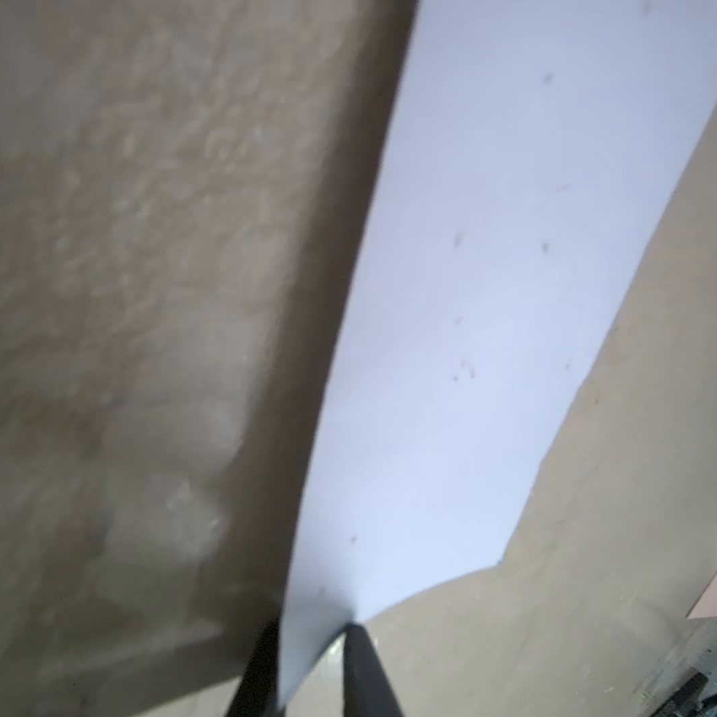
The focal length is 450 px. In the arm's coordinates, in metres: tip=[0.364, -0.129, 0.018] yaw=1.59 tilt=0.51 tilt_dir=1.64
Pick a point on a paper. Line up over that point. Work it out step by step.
Paper: pixel (558, 99)
Where the gripper would land: (306, 649)
Gap right in the picture ≈ 0.045 m
Gap up in the picture ≈ 0.094 m
Picture right, in the arm's axes = (cos(yaw), sin(yaw)) = (cos(1.59), sin(1.59)) = (-0.019, 1.000)
Picture up, in the arm's axes = (-sin(yaw), cos(yaw)) = (-1.000, -0.019)
Move = gap right × picture right + gap up × picture up = 0.045 × (-0.019, 1.000) + 0.094 × (-1.000, -0.019) = (-0.095, 0.043) m
New position = tip + move = (0.364, -0.129) + (-0.095, 0.043) = (0.269, -0.086) m
Length of the move = √((-0.095)² + 0.043²) = 0.104 m
Lined up already (within 0.02 m)? 0.104 ≥ 0.02, so no
